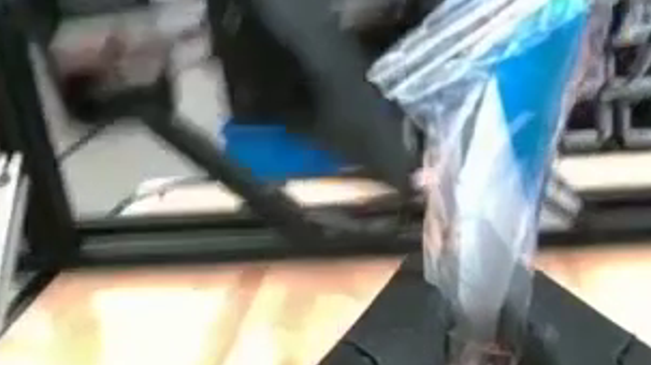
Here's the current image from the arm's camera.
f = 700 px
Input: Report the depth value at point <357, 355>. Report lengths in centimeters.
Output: Around 7.1 cm.
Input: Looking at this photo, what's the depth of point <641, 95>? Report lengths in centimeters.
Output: Around 203.8 cm.
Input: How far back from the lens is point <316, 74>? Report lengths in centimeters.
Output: Around 16.4 cm.
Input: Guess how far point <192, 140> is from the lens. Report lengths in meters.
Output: Around 0.547 m.
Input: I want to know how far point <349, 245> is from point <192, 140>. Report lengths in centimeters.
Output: Around 14.9 cm.
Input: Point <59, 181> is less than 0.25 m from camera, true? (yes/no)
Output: No.
